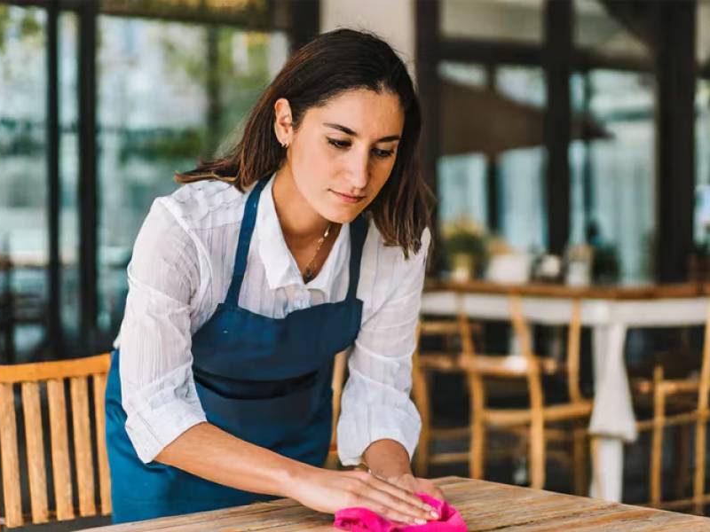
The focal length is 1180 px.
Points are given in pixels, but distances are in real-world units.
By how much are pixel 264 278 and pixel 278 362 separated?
0.44 feet

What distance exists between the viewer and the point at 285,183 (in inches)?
69.8

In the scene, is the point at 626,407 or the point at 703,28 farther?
the point at 703,28

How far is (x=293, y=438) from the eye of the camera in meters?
1.89

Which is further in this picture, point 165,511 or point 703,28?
point 703,28

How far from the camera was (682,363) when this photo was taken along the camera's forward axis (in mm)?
4759

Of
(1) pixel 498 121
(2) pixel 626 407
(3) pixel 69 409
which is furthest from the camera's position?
(1) pixel 498 121

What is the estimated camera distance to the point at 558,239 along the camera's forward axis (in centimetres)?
722

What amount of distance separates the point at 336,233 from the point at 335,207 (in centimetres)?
21

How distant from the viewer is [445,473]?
5057mm

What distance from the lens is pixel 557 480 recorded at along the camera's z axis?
16.1ft

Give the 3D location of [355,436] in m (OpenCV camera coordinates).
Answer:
(0.00, 0.26, 1.80)

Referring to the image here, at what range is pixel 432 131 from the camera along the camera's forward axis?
6.95 metres

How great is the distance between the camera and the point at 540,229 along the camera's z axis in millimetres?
7234

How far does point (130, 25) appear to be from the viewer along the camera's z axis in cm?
623

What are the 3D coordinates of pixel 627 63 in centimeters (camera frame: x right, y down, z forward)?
(172, -128, 743)

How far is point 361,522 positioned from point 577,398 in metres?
3.26

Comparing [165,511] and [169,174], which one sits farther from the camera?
[169,174]

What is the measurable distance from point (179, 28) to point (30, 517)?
4.75m

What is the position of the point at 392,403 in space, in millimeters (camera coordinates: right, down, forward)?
(59, 215, 1833)

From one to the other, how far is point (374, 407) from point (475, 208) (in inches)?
212

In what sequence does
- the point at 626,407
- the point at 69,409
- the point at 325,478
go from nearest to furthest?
the point at 325,478 → the point at 626,407 → the point at 69,409

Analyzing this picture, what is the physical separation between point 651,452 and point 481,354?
51.4 inches
